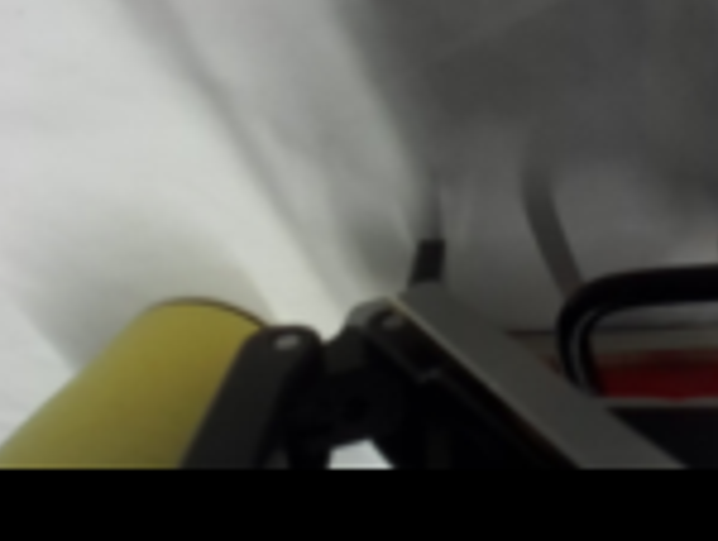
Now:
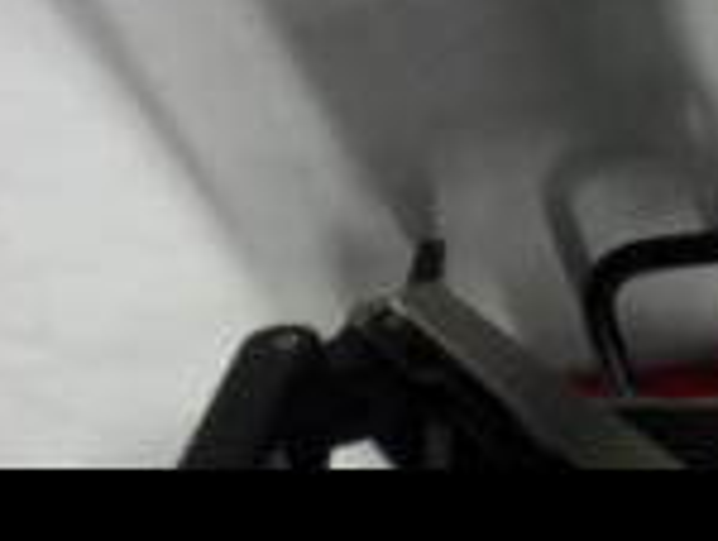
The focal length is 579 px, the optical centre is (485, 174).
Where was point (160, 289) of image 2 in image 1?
[60, 31]
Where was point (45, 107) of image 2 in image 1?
out of view
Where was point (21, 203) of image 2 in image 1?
out of view
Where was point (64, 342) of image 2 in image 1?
out of view
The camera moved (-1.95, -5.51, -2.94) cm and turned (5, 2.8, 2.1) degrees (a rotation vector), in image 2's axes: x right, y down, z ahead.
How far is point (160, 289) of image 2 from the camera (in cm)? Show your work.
In image 1: (60, 31)
Lens distortion: small
Corrected for the turn = (60, 31) rotated by (-5, -2.8, -2.1) degrees = (18, 96)
Shift in y = 96 - 289 = -193 px
Pixels from centre = 96 - 174 = -78 px
Depth = (focal length * move down - pixels from centre * move ahead) / shift = (579 * (-5.51) - (-78) * (-2.94)) / (-193) = (-3190.29 - 229.32) / (-193) = -3419.61 / (-193) = 17.7 cm
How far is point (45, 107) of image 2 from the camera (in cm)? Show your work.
In image 1: out of view, so can't triangulate
Depth by eye ≈ 15.4 cm
